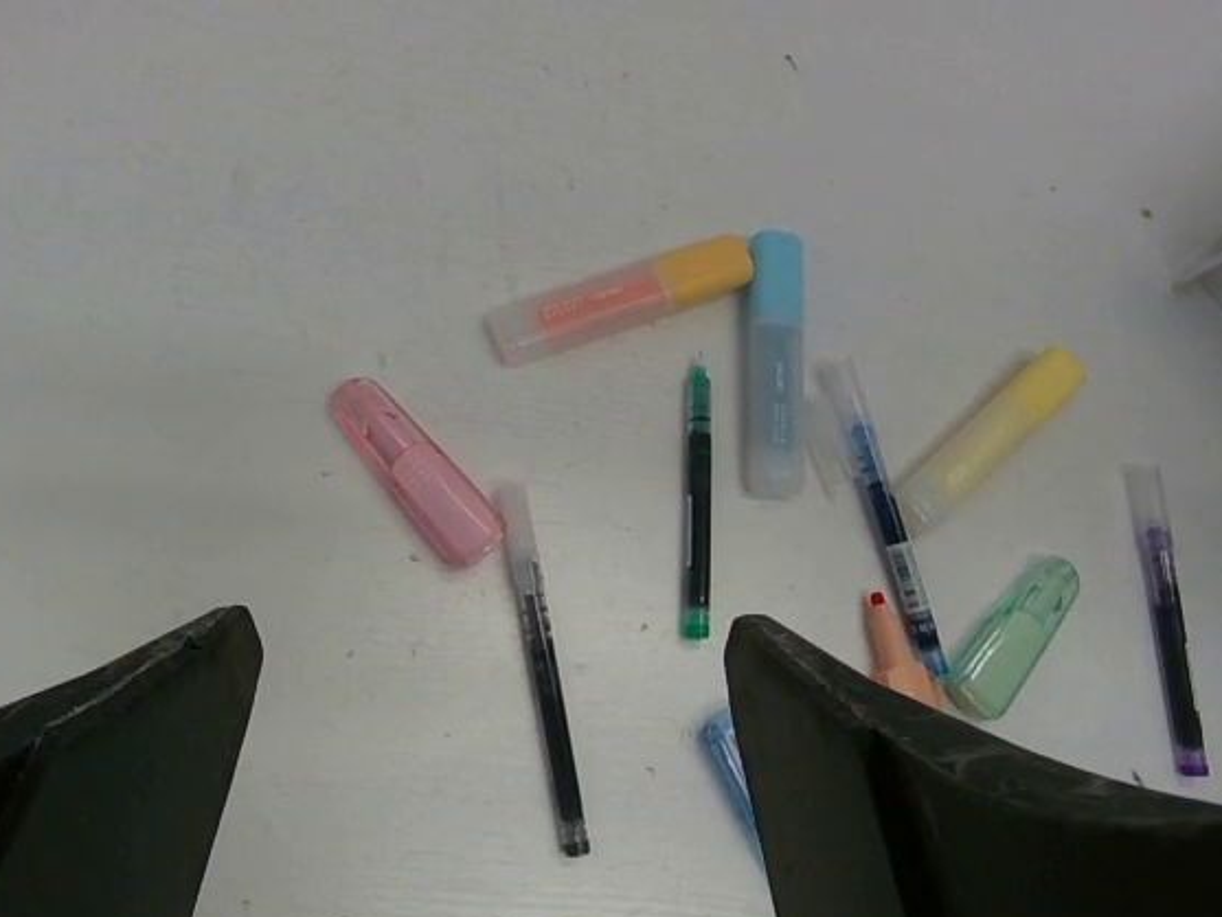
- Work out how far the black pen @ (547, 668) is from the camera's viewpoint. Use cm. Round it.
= 33
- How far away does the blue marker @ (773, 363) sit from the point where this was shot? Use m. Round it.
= 0.37
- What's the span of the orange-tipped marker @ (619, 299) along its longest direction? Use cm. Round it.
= 12
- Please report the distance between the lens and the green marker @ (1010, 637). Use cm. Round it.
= 36
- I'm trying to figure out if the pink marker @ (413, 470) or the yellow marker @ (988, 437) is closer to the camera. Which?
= pink marker
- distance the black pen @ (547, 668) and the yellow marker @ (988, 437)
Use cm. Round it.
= 23
